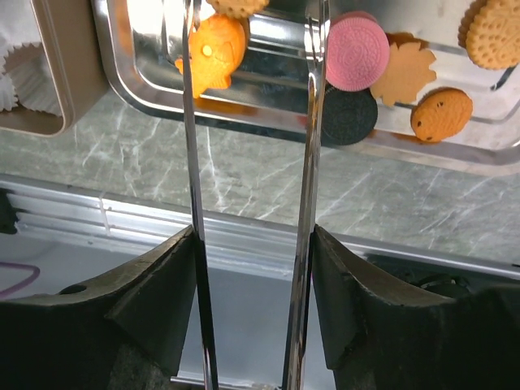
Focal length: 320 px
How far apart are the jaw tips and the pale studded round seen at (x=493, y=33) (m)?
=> 0.192 meters.
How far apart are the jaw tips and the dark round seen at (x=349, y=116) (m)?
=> 0.131 meters.
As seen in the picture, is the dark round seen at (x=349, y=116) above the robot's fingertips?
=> Yes.
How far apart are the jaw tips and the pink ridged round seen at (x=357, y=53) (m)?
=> 0.139 meters.
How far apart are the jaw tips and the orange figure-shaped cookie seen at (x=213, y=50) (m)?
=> 0.131 meters.
